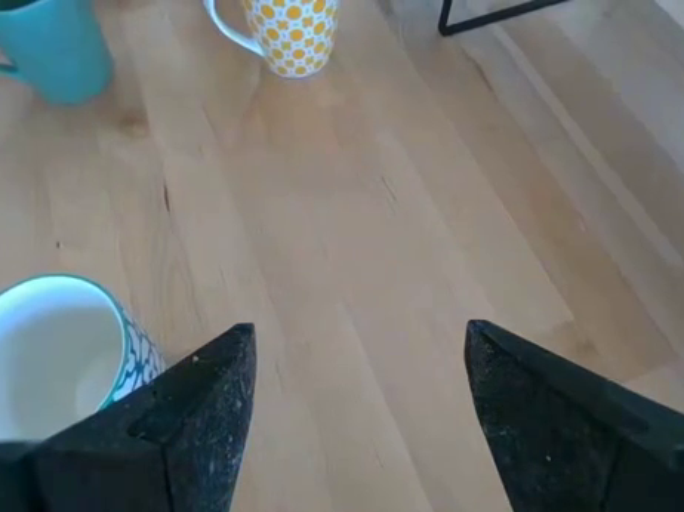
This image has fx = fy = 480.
- Along the approach direction, how far must the gripper still advance to reach the blue mug at 45,34? Roughly is fine. Spell it out.
- Thirty centimetres
- Along the approach direction, how far must the gripper still advance to reach the yellow-patterned mug at 292,24? Roughly is fine. Spell it out.
- Thirty-one centimetres
- Along the approach direction, how far must the gripper still advance to reach the cream-white mug at 52,355? Roughly is fine. Spell it out.
- Eleven centimetres
- Work out how far left or right the cream-white mug at 52,355 is from the claw. Roughly is fine. Spell it out.
- Left by fourteen centimetres
- Operator question: how far should I jog the arm left/right and up/down to center on the yellow-patterned mug at 292,24? Roughly is fine. Spell it out.
- Left by three centimetres, then up by ten centimetres
- If you want to line up with the blue mug at 45,34, is it a left or a right move?
- Left
